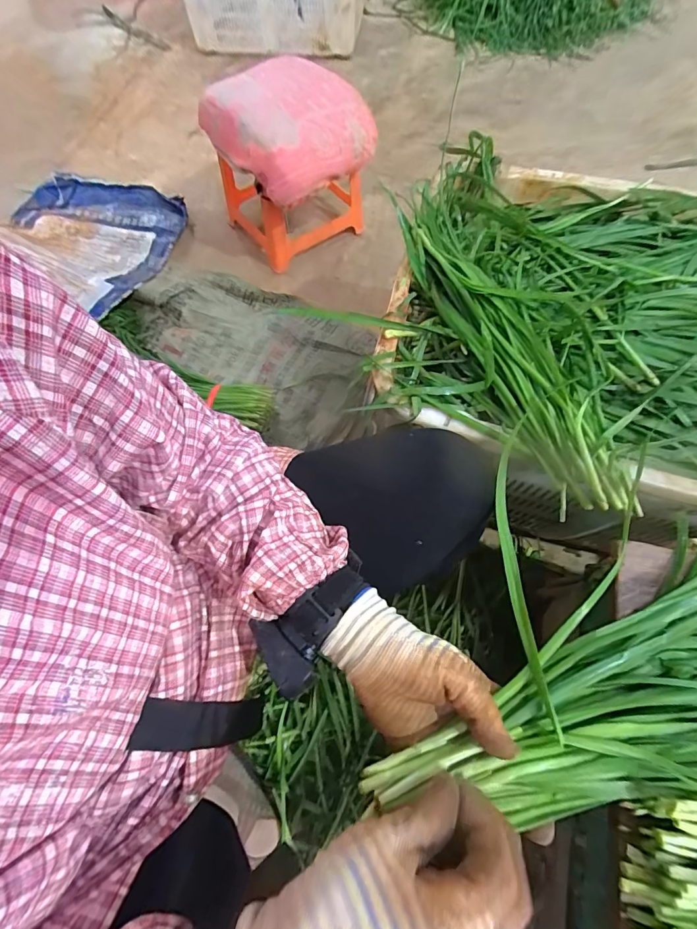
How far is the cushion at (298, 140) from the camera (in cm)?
84.0
